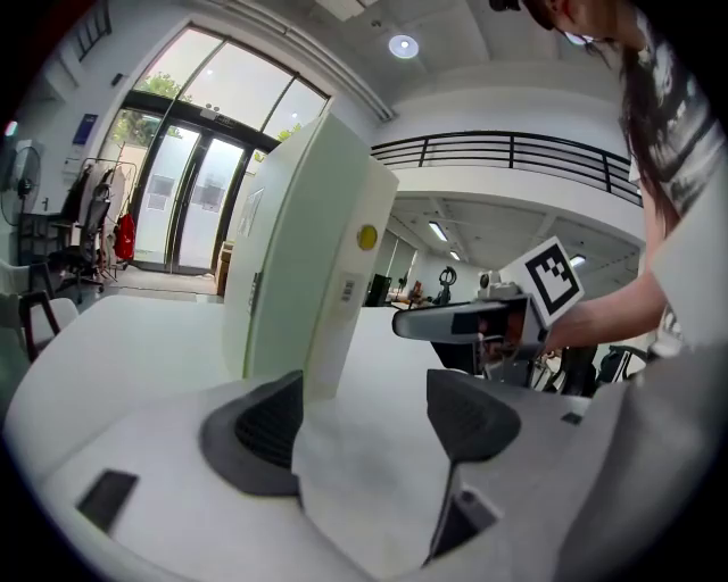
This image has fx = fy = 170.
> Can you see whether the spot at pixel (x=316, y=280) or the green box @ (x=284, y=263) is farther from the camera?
the spot at pixel (x=316, y=280)
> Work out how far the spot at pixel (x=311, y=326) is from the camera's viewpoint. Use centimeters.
16.4 centimeters
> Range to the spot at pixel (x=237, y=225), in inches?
98.6 inches
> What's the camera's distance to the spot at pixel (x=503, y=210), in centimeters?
233.3 centimeters
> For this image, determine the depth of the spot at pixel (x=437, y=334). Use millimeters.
136 millimeters
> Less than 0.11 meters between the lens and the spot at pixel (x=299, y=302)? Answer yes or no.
no
